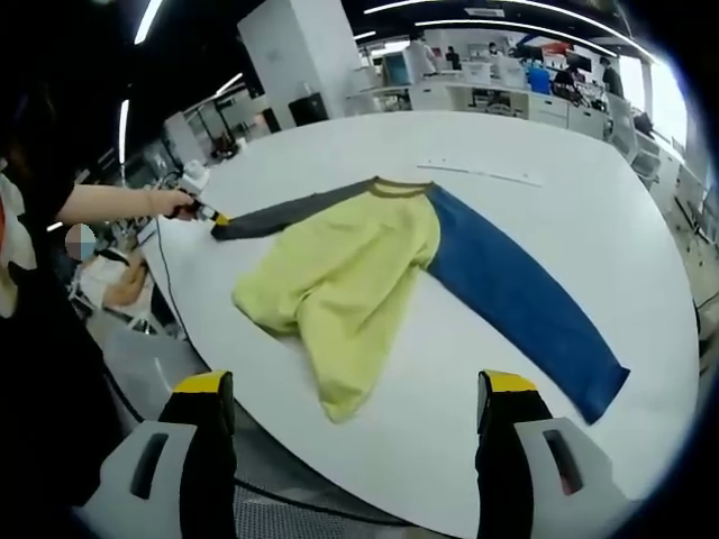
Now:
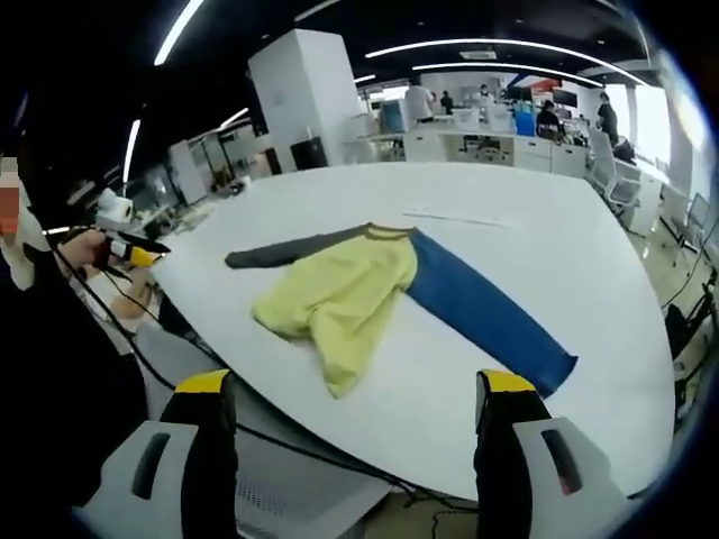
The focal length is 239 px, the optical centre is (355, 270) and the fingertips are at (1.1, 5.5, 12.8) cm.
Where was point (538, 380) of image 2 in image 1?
[586, 398]
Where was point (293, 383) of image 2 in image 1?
[281, 398]
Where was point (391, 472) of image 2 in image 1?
[398, 515]
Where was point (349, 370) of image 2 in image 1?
[351, 386]
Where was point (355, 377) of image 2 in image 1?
[359, 395]
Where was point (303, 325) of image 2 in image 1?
[291, 319]
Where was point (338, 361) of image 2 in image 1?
[336, 373]
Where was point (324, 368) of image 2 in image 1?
[317, 382]
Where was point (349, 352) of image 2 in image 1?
[351, 358]
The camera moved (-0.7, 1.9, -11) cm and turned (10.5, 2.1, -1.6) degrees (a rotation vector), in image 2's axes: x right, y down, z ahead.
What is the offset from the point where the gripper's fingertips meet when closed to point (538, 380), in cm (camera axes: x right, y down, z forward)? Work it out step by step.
In image 1: (586, 398)
Lens distortion: too large to triangulate
Depth ≈ 21.8 cm
Right of the camera ≈ 24.0 cm
Down from the camera ≈ 14.3 cm
From the fingertips = (right, down, depth) - fingertips = (24.0, 14.3, 21.8) - (1.1, 5.5, 12.8) = (22.9, 8.8, 9.0) cm
Between the fingers? no
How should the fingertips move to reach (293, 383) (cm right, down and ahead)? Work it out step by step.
In image 1: (281, 398)
Lens distortion: noticeable, but triangulation still works here
Without the rotation = (281, 398) rotated by (-10.5, -2.1, 1.6) degrees = (256, 461)
Shift in y = 461 - 383 = 78 px
Pixels from centre = 461 - 270 = 191 px
Depth = (focal length × move down - pixels from centre × move ahead) / shift = (239 × 1.9 - 191 × (-11)) / 78 = (454.1 - (-2101)) / 78 = 2555.1 / 78 = 32.8 cm
Right of the camera ≈ -9.4 cm
Down from the camera ≈ 17.3 cm
From the fingertips = (right, down, depth) - fingertips = (-9.4, 17.3, 32.8) - (1.1, 5.5, 12.8) = (-10.5, 11.8, 20.0) cm
Between the fingers? no
